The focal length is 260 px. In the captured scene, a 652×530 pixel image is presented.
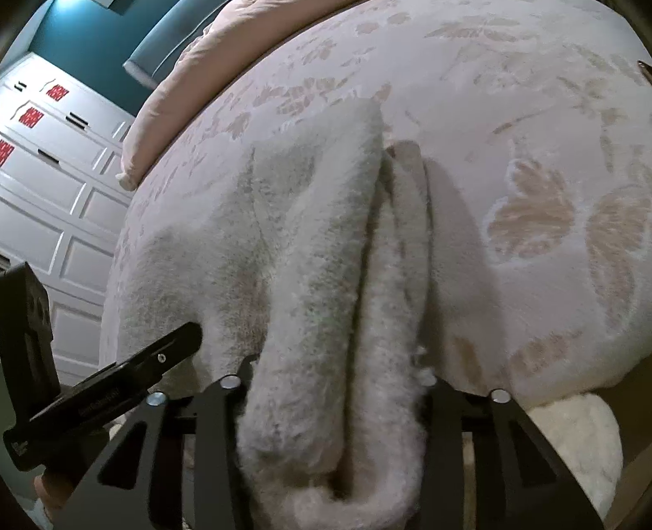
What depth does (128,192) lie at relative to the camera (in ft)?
4.301

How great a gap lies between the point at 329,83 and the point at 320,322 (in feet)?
0.994

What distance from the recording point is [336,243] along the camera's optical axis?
93mm

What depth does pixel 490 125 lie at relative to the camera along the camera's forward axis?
0.429ft

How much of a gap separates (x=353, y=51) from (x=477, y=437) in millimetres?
416

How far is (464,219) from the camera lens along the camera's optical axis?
12.7cm

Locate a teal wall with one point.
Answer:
(89, 39)

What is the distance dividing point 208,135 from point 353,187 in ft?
1.651

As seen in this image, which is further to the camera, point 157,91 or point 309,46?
point 157,91

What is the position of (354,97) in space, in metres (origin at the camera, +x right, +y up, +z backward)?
(0.029, 0.169, -0.221)

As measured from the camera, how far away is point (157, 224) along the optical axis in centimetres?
44.3

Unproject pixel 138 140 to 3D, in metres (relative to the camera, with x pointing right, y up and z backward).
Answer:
(-0.688, 0.460, -0.682)

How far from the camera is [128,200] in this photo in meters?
1.301

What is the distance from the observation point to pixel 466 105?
14.6cm

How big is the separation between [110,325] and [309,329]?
640mm

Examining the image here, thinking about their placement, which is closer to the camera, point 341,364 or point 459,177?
point 341,364

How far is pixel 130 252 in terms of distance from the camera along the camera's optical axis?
503mm

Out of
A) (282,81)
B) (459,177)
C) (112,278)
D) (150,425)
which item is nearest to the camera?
(150,425)
